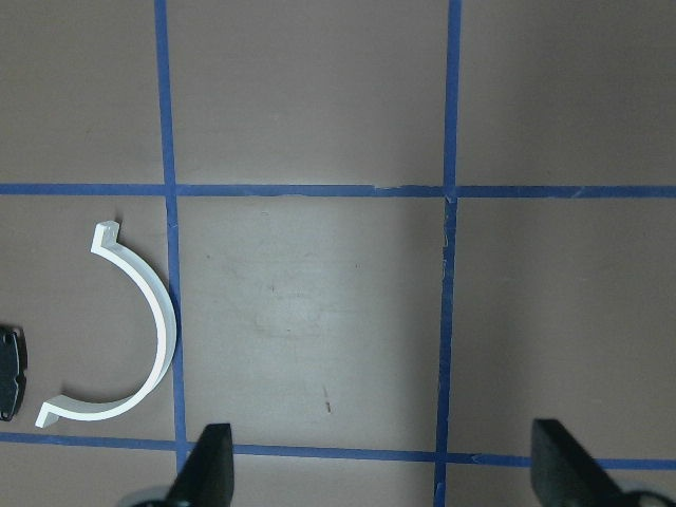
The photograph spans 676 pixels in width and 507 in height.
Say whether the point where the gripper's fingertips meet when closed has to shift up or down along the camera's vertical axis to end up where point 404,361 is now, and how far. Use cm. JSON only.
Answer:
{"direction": "down", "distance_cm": 3.6}

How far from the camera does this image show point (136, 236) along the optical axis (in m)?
0.433

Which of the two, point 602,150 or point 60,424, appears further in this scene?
point 60,424

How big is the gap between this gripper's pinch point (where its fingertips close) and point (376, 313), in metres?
0.268

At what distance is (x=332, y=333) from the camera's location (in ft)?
1.421

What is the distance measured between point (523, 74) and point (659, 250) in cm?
18.4

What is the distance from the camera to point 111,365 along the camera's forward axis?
0.452 metres

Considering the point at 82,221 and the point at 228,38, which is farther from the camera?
the point at 82,221

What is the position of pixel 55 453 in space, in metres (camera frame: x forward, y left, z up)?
(0.470, 0.275, -0.191)

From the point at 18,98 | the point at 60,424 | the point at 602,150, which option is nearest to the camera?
the point at 602,150

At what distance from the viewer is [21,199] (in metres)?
0.435

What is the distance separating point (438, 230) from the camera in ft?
1.356

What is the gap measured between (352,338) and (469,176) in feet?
0.560

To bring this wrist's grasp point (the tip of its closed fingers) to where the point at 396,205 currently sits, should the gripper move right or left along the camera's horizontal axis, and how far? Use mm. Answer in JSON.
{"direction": "right", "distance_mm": 35}

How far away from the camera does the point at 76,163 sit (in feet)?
1.400

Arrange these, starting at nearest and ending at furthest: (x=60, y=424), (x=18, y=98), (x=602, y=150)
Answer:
(x=602, y=150) → (x=18, y=98) → (x=60, y=424)

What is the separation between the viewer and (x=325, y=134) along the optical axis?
1.339 feet

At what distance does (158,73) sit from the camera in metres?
0.410

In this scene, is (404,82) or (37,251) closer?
(404,82)

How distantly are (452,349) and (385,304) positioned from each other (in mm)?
71

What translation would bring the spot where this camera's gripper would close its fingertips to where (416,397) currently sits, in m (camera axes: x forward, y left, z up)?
(0.276, -0.055, -0.069)

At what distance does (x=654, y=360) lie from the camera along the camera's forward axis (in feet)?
1.369

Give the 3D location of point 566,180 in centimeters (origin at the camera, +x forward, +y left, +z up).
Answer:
(40.0, -18.5, 6.2)

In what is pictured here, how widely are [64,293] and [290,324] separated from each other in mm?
209

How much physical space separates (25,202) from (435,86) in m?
0.370

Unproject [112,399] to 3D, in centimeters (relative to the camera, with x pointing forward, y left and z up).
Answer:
(45.7, 21.3, -13.5)

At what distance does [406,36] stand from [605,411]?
1.185 ft
